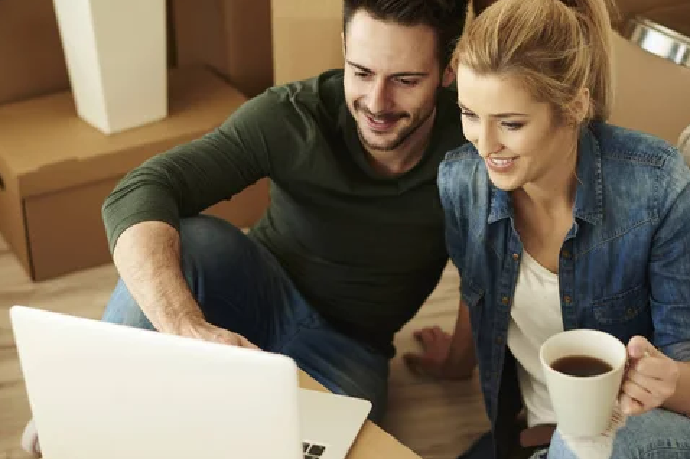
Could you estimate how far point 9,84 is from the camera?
2.56 meters

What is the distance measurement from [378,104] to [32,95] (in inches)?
47.6

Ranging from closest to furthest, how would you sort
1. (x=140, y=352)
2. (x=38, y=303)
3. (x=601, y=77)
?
(x=140, y=352) → (x=601, y=77) → (x=38, y=303)

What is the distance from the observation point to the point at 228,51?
107 inches

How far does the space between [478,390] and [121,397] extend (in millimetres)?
1051

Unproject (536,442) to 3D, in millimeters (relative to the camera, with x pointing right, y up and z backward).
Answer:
(291, -324, -1798)

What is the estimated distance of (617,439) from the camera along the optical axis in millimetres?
1346

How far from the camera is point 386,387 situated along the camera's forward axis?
199cm

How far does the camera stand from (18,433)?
2.02 metres

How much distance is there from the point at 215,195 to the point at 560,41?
1.92 ft

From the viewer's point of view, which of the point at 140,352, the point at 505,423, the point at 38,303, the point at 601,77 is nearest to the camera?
the point at 140,352

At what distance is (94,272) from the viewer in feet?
8.08

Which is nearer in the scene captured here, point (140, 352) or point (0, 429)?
point (140, 352)

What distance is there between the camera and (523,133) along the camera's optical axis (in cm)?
141

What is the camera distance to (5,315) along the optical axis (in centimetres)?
232

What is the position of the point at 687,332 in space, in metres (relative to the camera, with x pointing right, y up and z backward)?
(0.43, -0.13, -1.47)

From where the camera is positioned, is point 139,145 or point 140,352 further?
point 139,145

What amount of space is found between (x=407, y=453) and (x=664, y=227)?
44 centimetres

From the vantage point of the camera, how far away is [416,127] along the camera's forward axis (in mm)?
1707

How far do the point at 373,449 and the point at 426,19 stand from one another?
623mm

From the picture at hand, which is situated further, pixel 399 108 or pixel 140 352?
pixel 399 108

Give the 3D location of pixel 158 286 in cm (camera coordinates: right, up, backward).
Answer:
(-23, -7, -147)

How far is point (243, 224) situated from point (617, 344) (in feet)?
4.91
